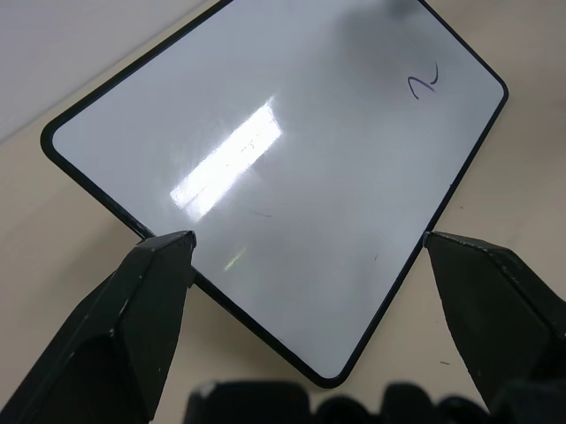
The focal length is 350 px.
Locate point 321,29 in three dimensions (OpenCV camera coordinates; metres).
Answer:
(0.026, -0.125, 0.234)

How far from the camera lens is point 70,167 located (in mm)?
156

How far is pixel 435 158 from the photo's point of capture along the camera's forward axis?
238 millimetres

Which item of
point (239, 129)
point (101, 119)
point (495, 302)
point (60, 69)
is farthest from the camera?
point (60, 69)

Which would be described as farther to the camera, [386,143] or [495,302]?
[386,143]

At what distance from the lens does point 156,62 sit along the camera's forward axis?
0.186 meters

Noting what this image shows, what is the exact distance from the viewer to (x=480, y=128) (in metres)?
0.259

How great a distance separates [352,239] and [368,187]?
0.118 ft

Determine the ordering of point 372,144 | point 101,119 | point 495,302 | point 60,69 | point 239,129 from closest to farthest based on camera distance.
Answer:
point 495,302, point 101,119, point 239,129, point 372,144, point 60,69

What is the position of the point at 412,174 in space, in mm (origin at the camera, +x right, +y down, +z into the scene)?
(85, -26, 228)

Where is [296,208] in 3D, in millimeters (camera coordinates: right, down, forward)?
(8, -3, 194)

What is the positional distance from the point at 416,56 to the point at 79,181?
0.241 m

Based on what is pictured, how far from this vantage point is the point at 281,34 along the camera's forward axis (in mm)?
221

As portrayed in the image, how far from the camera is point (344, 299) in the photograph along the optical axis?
0.624 ft

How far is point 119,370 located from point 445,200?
221mm

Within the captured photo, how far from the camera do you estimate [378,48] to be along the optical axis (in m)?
0.247

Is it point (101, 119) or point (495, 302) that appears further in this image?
point (101, 119)

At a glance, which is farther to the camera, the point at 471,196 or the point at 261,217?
the point at 471,196

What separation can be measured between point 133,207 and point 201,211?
1.25 inches

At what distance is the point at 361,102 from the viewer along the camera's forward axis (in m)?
0.229

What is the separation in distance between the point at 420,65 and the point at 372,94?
0.055 meters

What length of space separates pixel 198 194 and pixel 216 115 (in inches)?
1.86

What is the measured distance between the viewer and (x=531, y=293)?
65mm
